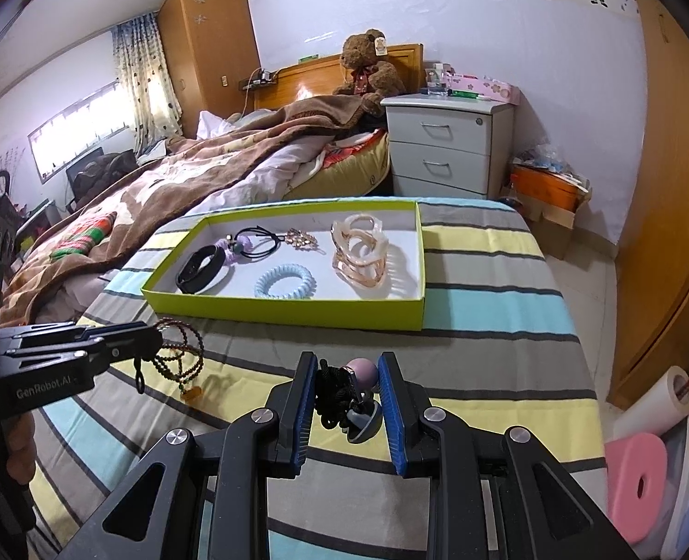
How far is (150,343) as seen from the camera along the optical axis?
5.92 inches

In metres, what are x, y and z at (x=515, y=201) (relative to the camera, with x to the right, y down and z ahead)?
(0.628, -0.296, 0.887)

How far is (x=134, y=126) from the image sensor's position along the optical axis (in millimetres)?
1783

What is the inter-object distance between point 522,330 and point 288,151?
81.5 centimetres

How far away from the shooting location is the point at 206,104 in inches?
65.08

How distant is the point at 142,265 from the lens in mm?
354

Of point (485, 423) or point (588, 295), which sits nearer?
point (485, 423)

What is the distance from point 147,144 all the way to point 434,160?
2534 millimetres

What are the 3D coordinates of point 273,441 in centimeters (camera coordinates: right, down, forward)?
(-2.0, 4.5, 6.9)

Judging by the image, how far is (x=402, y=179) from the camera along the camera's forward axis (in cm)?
103.7

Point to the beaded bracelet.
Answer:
(181, 349)

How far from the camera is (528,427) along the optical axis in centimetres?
13.0

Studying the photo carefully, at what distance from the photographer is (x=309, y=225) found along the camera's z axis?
330 mm

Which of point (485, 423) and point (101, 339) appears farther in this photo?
point (485, 423)

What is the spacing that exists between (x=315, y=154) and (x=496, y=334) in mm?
875

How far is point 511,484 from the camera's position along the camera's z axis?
1.85 inches

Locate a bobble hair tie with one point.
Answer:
(347, 391)

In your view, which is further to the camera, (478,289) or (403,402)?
(478,289)

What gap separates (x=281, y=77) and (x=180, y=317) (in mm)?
2017
